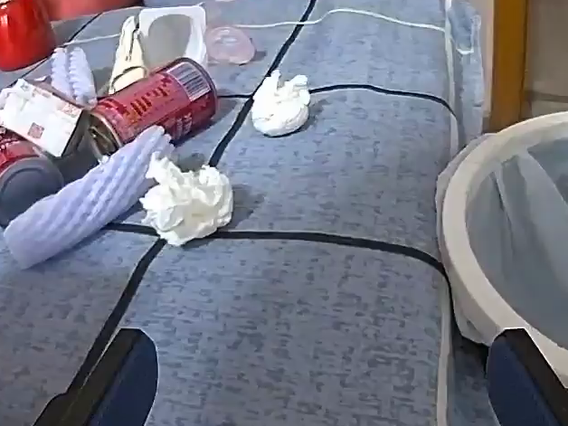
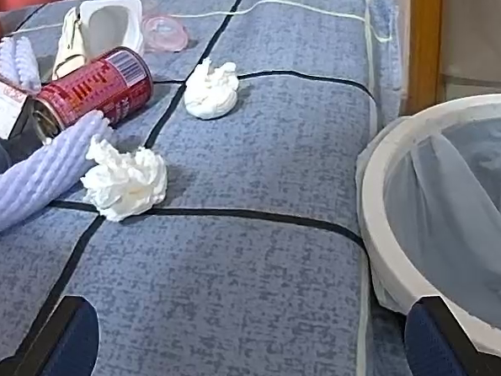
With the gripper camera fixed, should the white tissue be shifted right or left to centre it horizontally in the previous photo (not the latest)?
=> Right.
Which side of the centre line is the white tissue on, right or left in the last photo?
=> Left.
